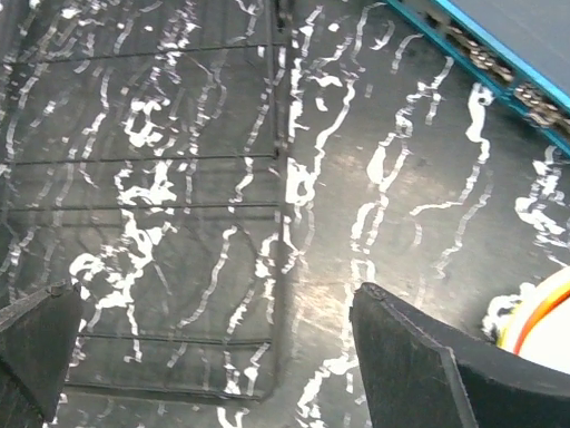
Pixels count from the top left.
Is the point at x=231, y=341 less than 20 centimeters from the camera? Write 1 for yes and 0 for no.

0

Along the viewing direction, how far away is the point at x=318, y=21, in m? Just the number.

0.393

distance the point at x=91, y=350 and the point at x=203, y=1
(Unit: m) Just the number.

0.297

